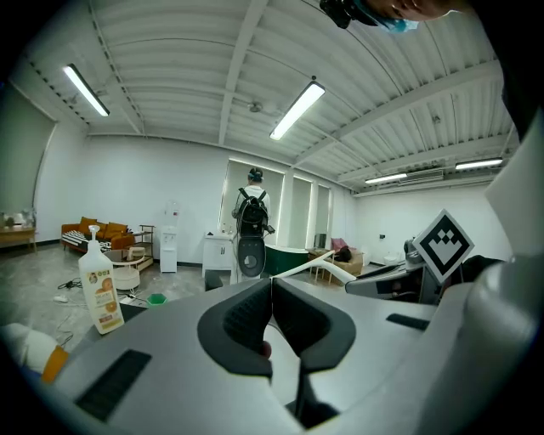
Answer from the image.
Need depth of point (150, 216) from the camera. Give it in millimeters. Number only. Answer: 2112
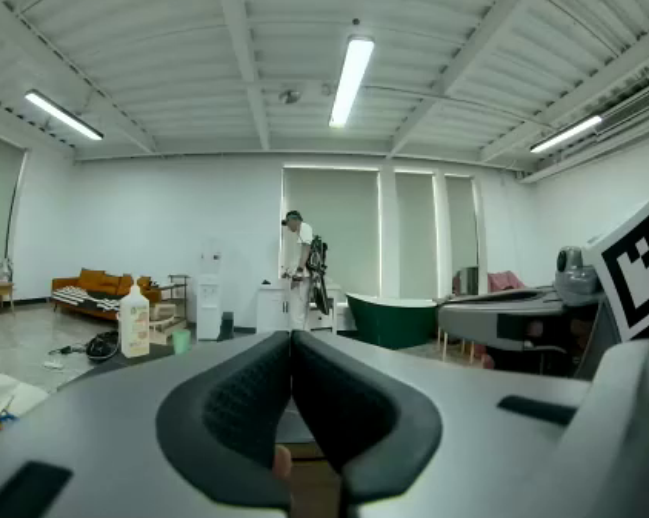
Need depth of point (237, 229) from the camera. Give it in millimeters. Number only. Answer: 3291
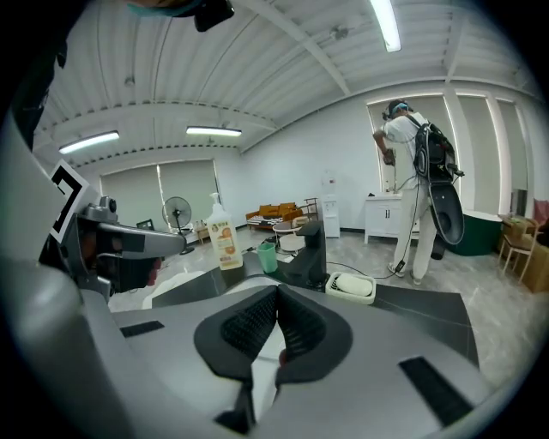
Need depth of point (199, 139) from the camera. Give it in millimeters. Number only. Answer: 2931
